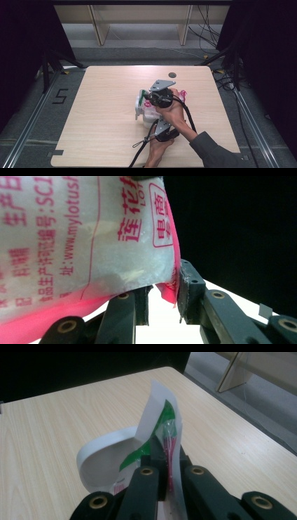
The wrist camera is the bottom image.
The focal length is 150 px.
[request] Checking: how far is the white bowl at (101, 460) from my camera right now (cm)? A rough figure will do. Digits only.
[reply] 12
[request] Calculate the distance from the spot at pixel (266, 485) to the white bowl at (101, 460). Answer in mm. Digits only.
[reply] 340
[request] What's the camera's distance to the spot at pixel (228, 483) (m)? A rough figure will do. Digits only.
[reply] 0.30
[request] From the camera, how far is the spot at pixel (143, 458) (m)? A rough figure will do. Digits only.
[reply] 0.09
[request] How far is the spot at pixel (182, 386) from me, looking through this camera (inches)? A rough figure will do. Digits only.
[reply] 20
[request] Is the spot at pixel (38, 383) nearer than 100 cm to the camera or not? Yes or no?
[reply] Yes.
